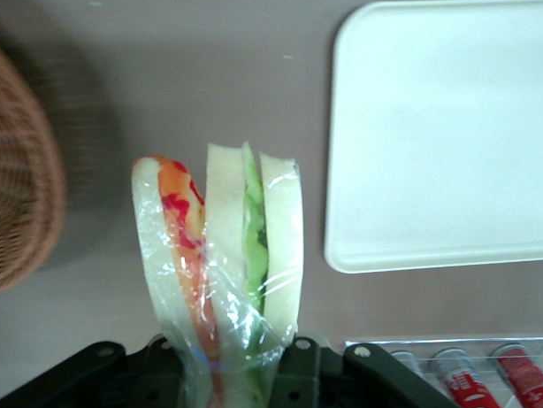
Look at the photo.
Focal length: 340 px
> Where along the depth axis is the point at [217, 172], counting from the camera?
11.8 cm
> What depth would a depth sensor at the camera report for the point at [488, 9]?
27.4 cm
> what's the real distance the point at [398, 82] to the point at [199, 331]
27.3 cm
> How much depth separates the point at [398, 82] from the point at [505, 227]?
8.5 cm
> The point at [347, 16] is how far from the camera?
27.2 cm
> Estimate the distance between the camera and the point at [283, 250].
11.0 cm
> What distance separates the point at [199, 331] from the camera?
10.9 cm
